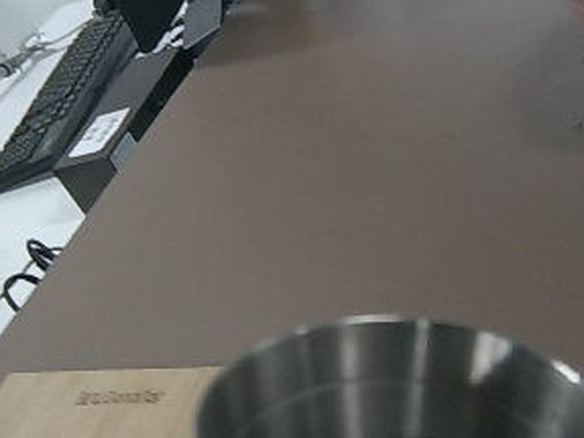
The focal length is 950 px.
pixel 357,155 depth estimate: 719 mm
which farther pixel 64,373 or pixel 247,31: pixel 247,31
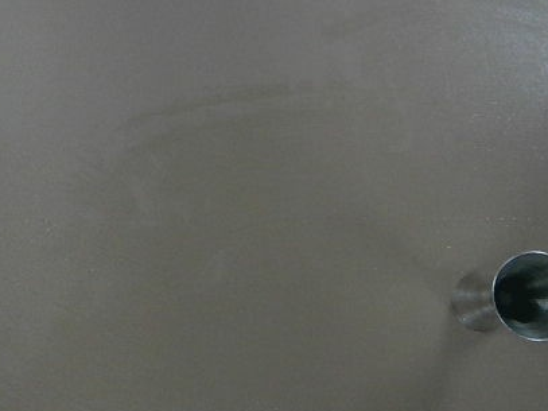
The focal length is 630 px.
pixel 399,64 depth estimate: 477 mm
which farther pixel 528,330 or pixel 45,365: pixel 45,365
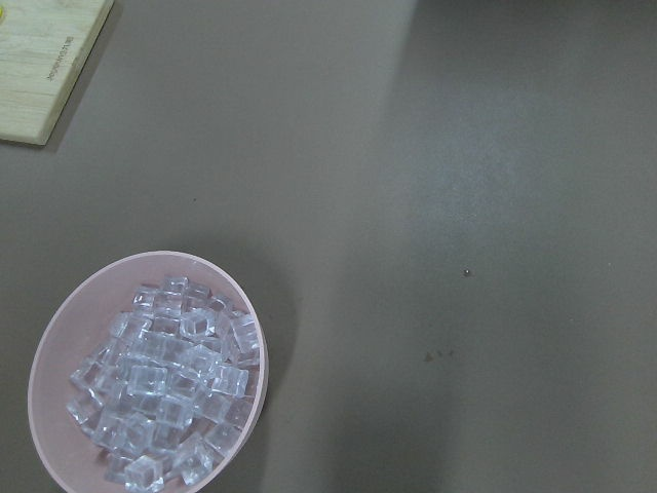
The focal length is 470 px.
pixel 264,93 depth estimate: 566 mm
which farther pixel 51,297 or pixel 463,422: pixel 51,297
